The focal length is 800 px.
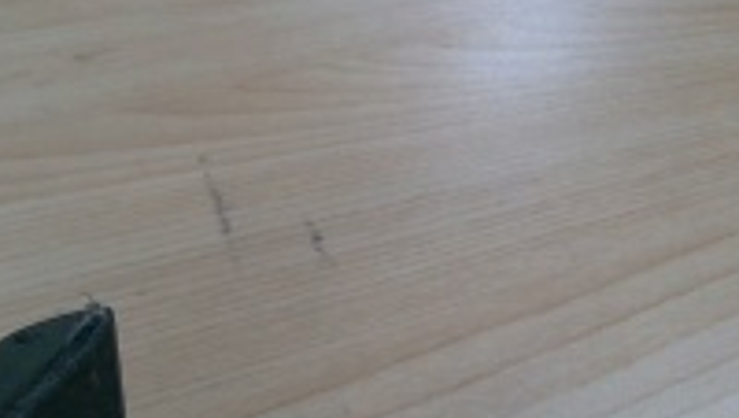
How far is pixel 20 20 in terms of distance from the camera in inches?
10.21

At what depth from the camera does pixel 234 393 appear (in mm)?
173

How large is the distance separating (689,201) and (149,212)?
14.5 centimetres

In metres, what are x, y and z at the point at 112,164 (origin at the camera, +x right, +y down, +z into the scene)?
(-0.069, -0.011, 0.219)

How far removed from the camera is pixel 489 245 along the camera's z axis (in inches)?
8.11

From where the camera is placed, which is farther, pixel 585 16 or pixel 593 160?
pixel 585 16

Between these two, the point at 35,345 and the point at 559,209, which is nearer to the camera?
the point at 35,345

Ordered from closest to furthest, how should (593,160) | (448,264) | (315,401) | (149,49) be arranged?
(315,401) → (448,264) → (593,160) → (149,49)

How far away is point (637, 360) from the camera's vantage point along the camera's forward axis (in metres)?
0.185

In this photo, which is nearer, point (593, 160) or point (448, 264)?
point (448, 264)

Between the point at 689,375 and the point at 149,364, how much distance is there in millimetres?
124

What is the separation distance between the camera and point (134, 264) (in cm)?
19.6

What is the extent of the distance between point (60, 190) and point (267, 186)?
53 millimetres

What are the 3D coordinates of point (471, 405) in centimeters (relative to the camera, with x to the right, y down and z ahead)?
(2.2, 4.3, 17.4)

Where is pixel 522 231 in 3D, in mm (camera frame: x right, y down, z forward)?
(40, 6, 210)

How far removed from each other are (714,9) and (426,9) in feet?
0.331

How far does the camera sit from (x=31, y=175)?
215 mm

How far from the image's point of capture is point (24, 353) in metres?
0.082

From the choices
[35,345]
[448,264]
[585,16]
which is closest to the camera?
[35,345]

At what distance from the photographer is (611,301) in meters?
0.196

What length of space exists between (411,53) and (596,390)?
0.126 m

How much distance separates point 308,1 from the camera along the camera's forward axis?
0.273 meters
